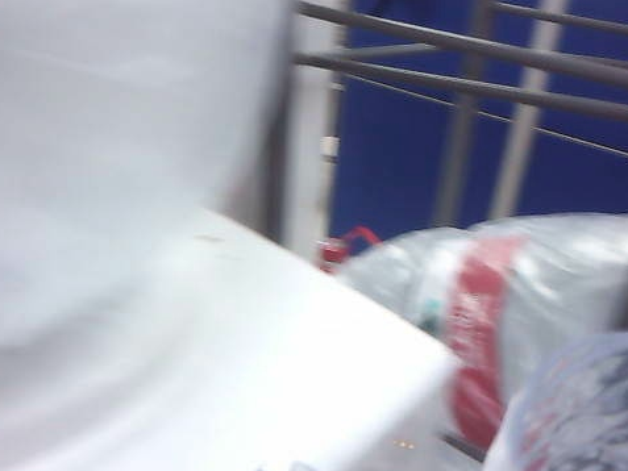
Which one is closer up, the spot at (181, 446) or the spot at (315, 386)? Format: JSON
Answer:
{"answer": "spot at (181, 446)"}
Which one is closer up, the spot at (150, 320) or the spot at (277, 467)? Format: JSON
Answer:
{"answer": "spot at (277, 467)"}
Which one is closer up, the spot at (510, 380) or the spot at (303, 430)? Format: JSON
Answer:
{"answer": "spot at (303, 430)"}
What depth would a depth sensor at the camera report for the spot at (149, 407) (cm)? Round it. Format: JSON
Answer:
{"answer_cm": 21}
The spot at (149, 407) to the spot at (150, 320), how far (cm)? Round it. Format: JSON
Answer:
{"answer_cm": 3}
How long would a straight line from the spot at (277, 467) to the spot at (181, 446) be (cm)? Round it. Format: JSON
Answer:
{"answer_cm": 3}
